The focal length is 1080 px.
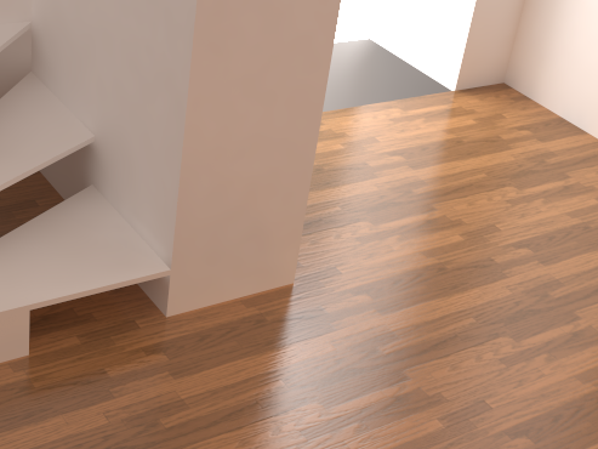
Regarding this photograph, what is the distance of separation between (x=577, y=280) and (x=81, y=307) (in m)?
1.84

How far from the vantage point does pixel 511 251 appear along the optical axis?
414 centimetres

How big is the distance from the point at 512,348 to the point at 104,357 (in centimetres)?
134

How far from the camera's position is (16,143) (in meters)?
3.55

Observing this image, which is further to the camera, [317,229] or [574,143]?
[574,143]

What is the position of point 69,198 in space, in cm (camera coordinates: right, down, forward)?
(-78, -9, 367)

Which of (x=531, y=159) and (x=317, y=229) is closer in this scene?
(x=317, y=229)

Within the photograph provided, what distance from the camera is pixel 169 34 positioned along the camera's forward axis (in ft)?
10.2

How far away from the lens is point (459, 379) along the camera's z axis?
3.41 metres

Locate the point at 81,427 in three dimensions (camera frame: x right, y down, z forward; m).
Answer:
(-0.60, 0.56, 2.99)

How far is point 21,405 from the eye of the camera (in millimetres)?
3035

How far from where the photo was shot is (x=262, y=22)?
3.10 m

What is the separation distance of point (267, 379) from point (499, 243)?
1325 mm

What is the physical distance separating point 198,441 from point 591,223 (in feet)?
7.05

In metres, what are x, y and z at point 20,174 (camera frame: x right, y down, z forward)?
(-0.87, -0.16, 3.38)

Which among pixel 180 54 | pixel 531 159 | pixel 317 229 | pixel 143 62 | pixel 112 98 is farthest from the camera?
pixel 531 159

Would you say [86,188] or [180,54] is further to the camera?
[86,188]

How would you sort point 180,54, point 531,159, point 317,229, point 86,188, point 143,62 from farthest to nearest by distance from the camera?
point 531,159 → point 317,229 → point 86,188 → point 143,62 → point 180,54

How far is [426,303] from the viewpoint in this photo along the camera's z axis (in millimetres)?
3754

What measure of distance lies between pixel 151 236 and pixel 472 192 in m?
1.62

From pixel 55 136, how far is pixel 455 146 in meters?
1.98

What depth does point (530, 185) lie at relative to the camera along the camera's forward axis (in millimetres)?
4659

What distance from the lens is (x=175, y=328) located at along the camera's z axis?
3.44m
